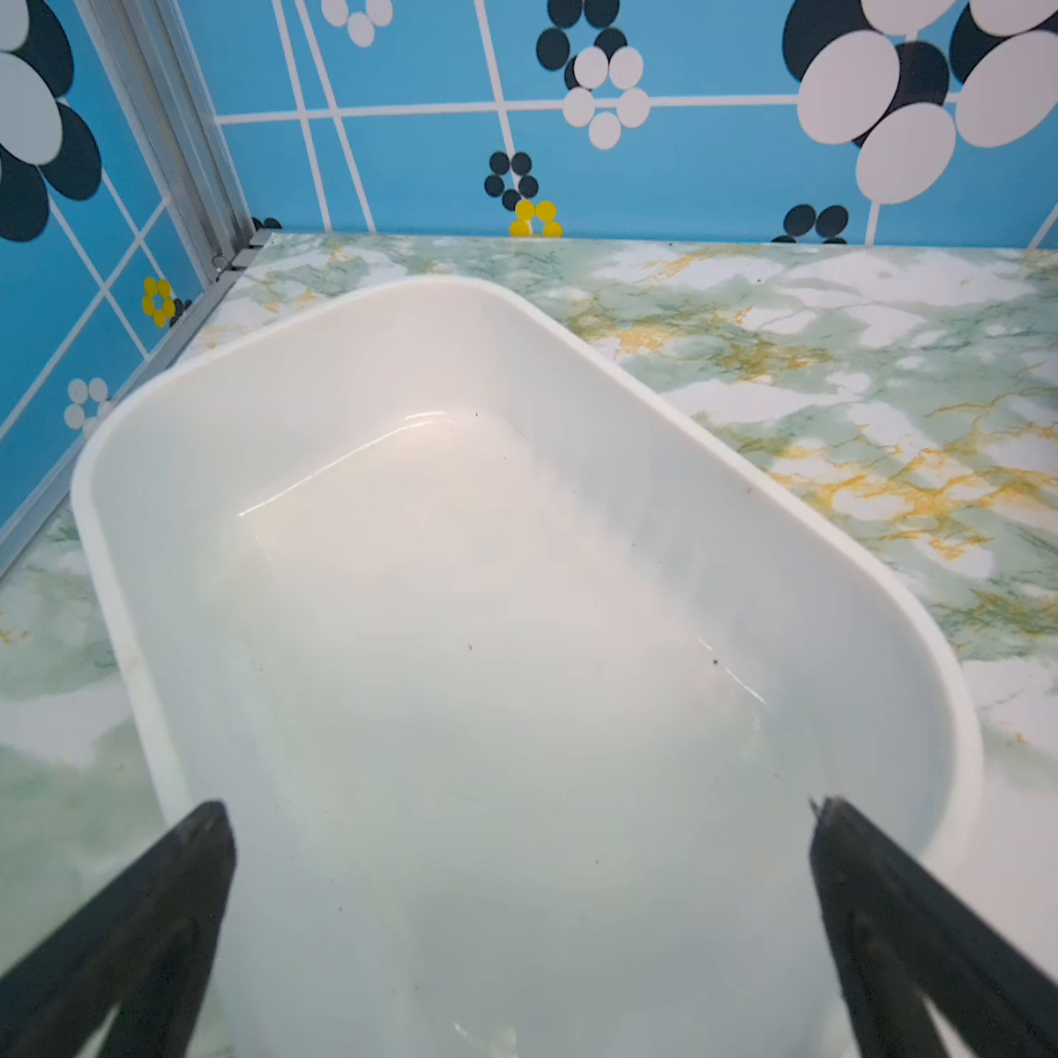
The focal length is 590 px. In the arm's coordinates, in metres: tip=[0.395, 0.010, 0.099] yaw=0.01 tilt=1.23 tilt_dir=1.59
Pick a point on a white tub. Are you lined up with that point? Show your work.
White tub: at (458, 595)
Going straight down, the gripper lands at: (524, 943)
Offset right in the image ~ -0.022 m
Offset up in the image ~ 0.102 m
Image right, in the arm's axes = (cos(yaw), sin(yaw)) = (cos(0.01), sin(0.01)) = (1.000, 0.010)
Image up, in the arm's axes = (-sin(yaw), cos(yaw)) = (-0.010, 1.000)
Move = offset right * image right + offset up * image up = -0.022 * (1.000, 0.010) + 0.102 * (-0.010, 1.000) = (-0.023, 0.102) m
New position = tip + move = (0.395, 0.010) + (-0.023, 0.102) = (0.372, 0.112) m
Length of the move = sqrt((-0.023)**2 + 0.102**2) = 0.105 m
Lined up (within 0.02 m)? 0.105 >= 0.02, so no
